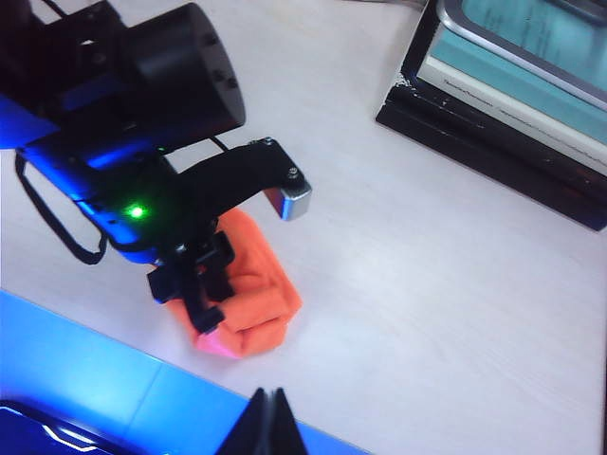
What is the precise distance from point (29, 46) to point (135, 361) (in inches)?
38.94

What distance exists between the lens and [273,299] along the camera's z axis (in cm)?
33.0

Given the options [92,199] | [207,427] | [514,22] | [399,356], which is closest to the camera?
[92,199]

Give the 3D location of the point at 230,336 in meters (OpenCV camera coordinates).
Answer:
(-0.058, 0.082, 0.320)

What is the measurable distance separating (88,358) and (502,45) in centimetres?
104.4

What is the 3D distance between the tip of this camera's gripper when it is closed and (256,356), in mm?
279

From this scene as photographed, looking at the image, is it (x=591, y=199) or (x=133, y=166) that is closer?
(x=133, y=166)

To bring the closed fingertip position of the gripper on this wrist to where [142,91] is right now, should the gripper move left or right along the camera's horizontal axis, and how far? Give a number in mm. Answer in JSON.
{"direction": "left", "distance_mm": 64}

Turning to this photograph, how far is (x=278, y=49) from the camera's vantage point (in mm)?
501

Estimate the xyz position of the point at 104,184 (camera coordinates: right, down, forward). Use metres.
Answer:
(-0.106, -0.022, 0.226)

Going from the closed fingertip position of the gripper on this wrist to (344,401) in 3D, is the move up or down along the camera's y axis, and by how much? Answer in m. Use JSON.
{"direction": "down", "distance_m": 0.111}

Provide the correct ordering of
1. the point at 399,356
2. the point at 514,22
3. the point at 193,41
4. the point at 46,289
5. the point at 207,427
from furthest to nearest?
the point at 207,427 > the point at 514,22 > the point at 399,356 > the point at 46,289 > the point at 193,41

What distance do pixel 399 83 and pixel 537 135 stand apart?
0.159 meters

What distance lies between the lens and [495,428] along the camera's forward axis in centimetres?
38.7

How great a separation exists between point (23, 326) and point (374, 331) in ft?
3.164

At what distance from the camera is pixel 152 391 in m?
1.024

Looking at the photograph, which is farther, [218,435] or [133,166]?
[218,435]

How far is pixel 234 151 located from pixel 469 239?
0.921 ft

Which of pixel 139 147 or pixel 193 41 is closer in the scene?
pixel 193 41

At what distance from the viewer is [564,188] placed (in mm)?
479

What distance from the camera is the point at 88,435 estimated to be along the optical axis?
3.138 feet

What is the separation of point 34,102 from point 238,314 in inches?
7.61

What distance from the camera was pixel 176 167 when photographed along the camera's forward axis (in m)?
0.413

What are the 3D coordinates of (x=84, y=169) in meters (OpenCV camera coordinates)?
(-0.111, -0.028, 0.214)

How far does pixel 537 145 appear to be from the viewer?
46.9cm

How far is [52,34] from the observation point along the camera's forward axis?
0.191 m

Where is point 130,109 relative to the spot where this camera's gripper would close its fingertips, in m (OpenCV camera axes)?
(-0.071, -0.089, 0.098)
